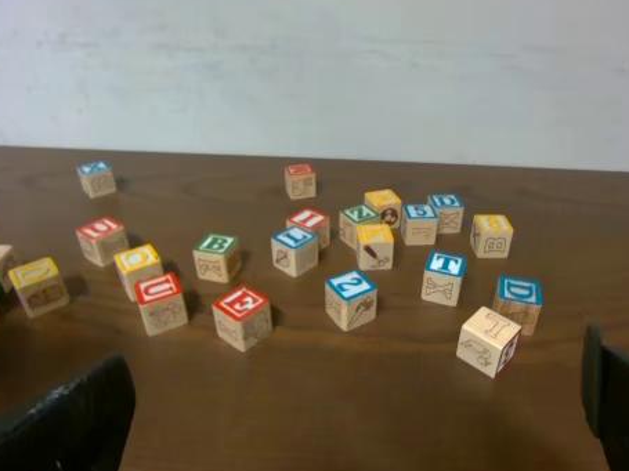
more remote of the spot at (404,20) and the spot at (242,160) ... The spot at (242,160)
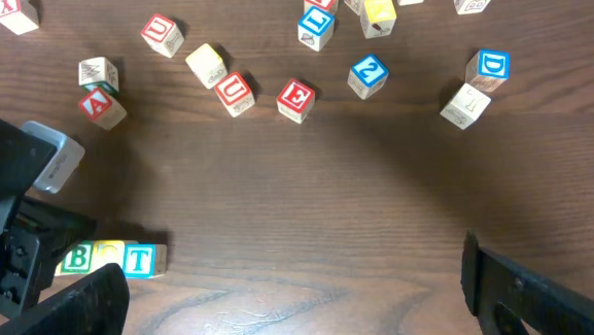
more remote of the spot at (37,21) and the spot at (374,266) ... The spot at (37,21)
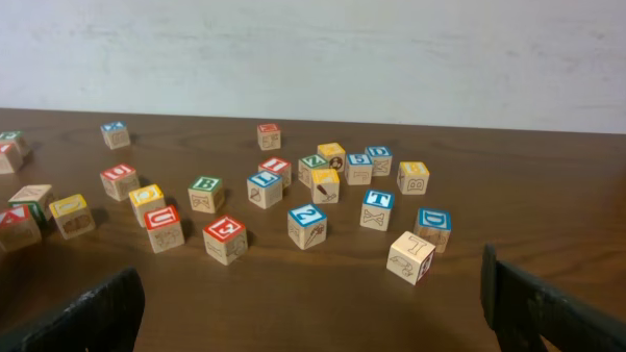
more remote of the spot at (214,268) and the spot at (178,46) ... The spot at (178,46)
